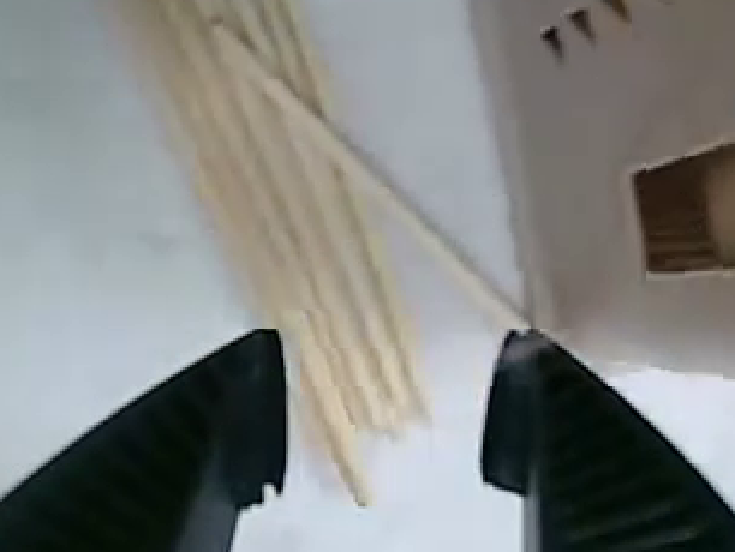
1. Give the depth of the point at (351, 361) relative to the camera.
26.7 centimetres
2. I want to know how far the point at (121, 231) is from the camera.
25.5 centimetres
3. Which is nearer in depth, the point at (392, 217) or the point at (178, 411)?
the point at (178, 411)
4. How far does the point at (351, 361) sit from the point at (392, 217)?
3.8 centimetres
